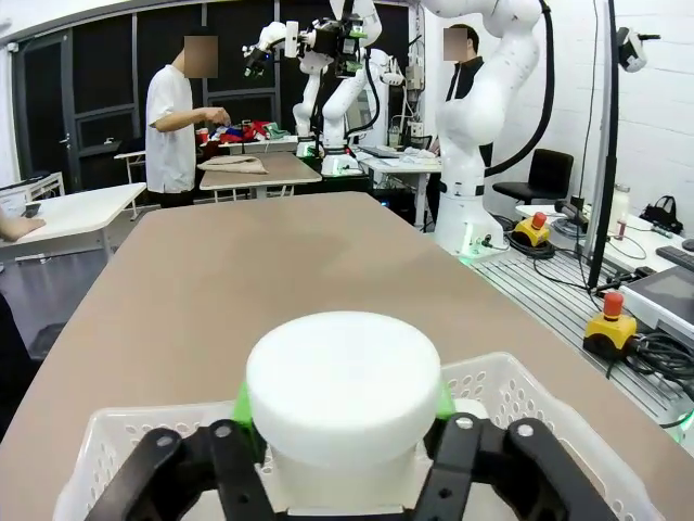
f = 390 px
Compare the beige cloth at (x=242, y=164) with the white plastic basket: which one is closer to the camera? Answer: The white plastic basket.
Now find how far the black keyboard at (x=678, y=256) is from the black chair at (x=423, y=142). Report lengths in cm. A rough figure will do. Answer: Approx. 419 cm.
